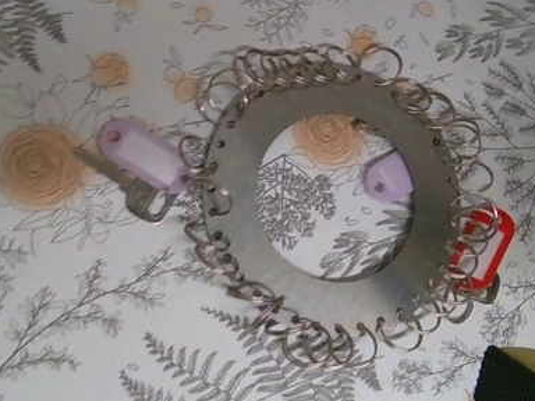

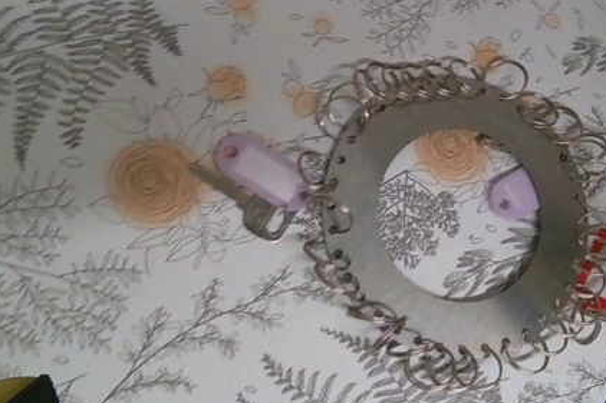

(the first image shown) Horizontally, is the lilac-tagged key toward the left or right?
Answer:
right
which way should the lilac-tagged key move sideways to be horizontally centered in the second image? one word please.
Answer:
left
